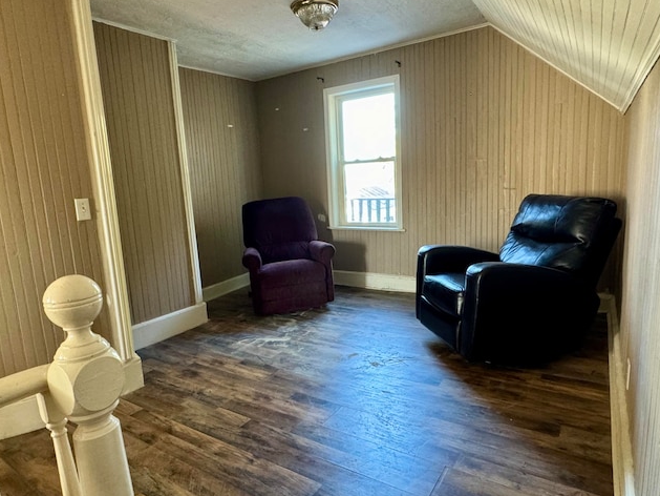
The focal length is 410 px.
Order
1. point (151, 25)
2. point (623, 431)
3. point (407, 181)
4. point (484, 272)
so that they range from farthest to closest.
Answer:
point (407, 181), point (151, 25), point (484, 272), point (623, 431)

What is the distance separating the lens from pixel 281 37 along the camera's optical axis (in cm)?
344

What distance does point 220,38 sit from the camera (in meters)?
3.38

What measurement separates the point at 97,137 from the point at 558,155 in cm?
331

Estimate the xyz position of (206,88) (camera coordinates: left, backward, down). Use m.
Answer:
(1.30, -4.29, -1.67)

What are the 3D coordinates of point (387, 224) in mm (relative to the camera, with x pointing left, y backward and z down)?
(-611, -4313, -250)

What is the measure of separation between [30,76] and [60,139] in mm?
312

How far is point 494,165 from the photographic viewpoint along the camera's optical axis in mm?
3584

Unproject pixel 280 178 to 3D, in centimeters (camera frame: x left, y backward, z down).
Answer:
(59, -491, -84)

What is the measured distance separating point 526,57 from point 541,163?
0.86 m

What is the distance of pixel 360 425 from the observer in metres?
2.01

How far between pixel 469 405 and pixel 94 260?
220 cm

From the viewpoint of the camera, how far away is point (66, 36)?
2127 mm

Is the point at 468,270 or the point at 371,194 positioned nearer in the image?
the point at 468,270

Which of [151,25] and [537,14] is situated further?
[151,25]

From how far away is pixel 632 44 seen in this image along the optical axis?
1421 millimetres

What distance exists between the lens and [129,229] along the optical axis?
311 cm

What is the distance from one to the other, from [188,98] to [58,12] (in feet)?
6.65

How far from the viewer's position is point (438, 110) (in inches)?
149

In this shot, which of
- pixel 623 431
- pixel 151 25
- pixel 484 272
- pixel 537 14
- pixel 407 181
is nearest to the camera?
pixel 623 431

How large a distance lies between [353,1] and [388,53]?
120 cm

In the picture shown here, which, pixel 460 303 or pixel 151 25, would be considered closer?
pixel 460 303

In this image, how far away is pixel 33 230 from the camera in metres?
2.08
